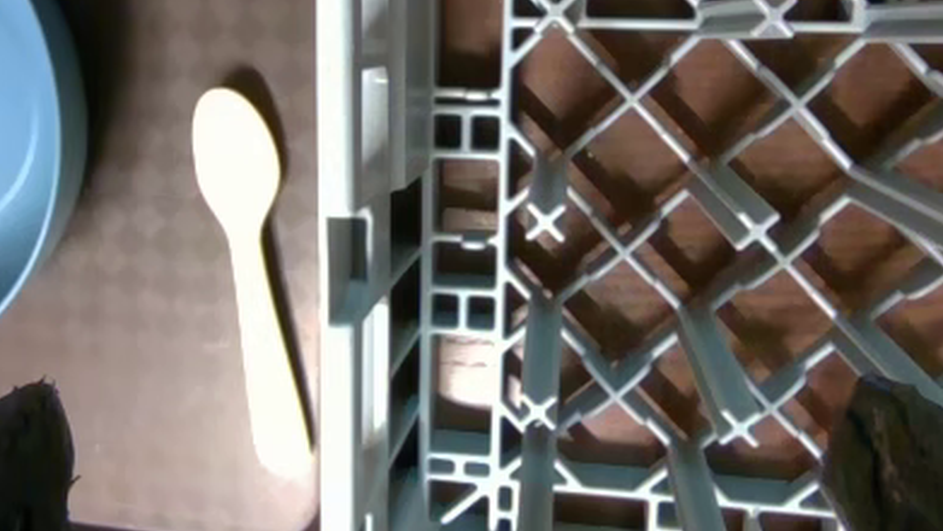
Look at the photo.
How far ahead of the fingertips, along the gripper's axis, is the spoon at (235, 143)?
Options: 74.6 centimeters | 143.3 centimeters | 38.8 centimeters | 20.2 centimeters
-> 20.2 centimeters
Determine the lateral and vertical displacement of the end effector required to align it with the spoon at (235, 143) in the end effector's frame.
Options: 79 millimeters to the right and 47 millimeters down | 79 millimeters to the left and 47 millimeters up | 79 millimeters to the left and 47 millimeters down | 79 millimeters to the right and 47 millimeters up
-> 79 millimeters to the left and 47 millimeters down
